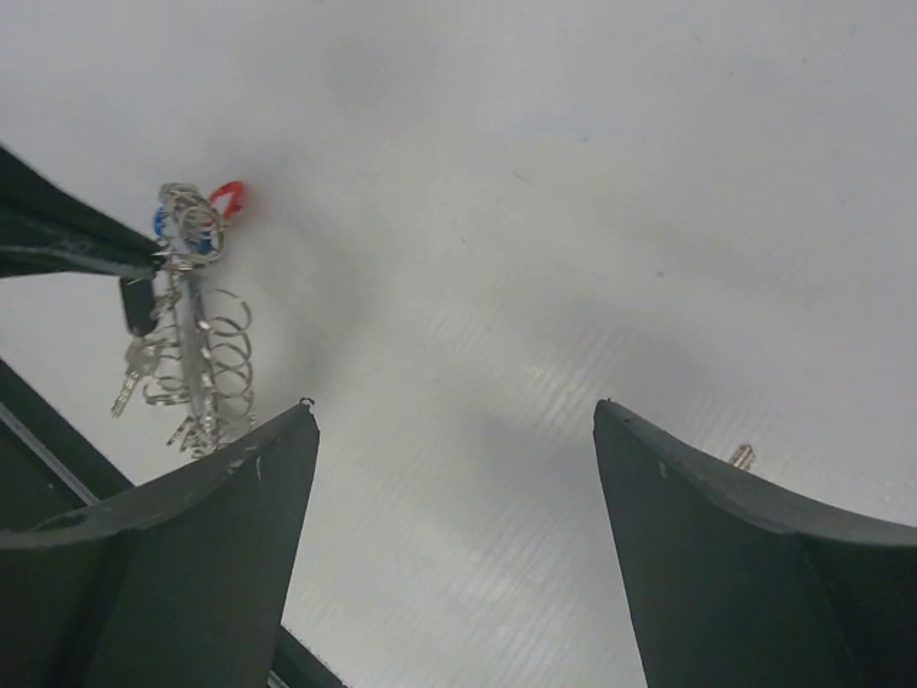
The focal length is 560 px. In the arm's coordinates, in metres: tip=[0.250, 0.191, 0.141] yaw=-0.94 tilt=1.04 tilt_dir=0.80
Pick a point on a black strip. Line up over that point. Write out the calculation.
Black strip: pixel (297, 667)
Where the gripper would land: (529, 422)
Error right in the picture ≈ -0.126 m
Error up in the picture ≈ -0.128 m
Picture right, in the arm's axes = (cos(yaw), sin(yaw)) = (cos(-0.94), sin(-0.94)) = (0.590, -0.808)
Picture up, in the arm's axes = (-sin(yaw), cos(yaw)) = (0.808, 0.590)
Move = error right · picture right + error up · picture up = -0.126 · (0.590, -0.808) + (-0.128) · (0.808, 0.590) = (-0.178, 0.026) m
Target = tip + move = (0.250, 0.191) + (-0.178, 0.026) = (0.072, 0.217) m
Distance to move = √((-0.178)² + 0.026²) = 0.180 m
Lined up before moving (within 0.02 m)? 0.180 ≥ 0.02, so no
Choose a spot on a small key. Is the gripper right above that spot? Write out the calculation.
Small key: pixel (141, 357)
Where the gripper would land: (529, 422)
Error right in the picture ≈ -0.169 m
Error up in the picture ≈ 0.029 m
Picture right, in the arm's axes = (cos(yaw), sin(yaw)) = (cos(-0.94), sin(-0.94)) = (0.590, -0.808)
Picture up, in the arm's axes = (-sin(yaw), cos(yaw)) = (0.808, 0.590)
Move = error right · picture right + error up · picture up = -0.169 · (0.590, -0.808) + 0.029 · (0.808, 0.590) = (-0.076, 0.154) m
Target = tip + move = (0.250, 0.191) + (-0.076, 0.154) = (0.174, 0.345) m
Distance to move = √((-0.076)² + 0.154²) = 0.172 m
Lined up (within 0.02 m)? 0.172 ≥ 0.02, so no
